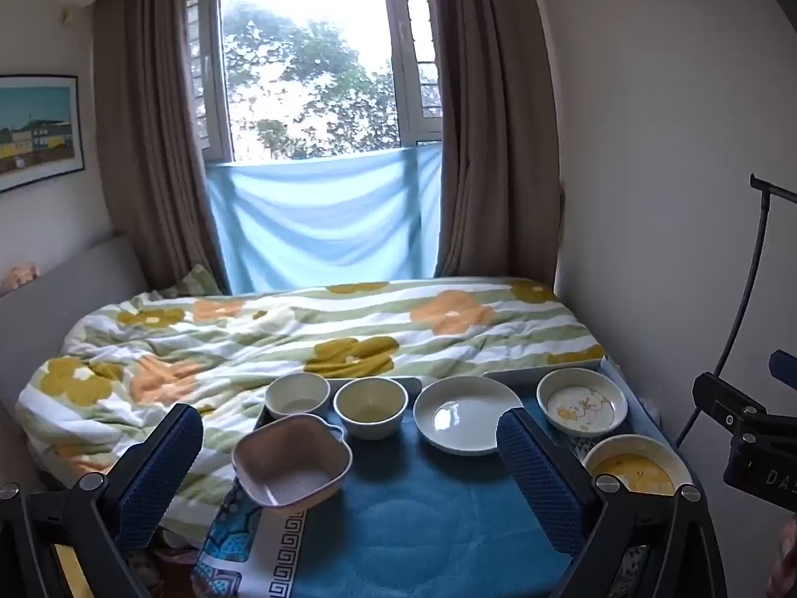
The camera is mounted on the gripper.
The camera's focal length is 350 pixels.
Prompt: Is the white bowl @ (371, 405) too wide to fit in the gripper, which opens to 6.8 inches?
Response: No.

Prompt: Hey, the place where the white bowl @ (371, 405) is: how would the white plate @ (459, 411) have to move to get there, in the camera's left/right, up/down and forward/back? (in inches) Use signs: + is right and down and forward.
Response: (-6, 0, 1)

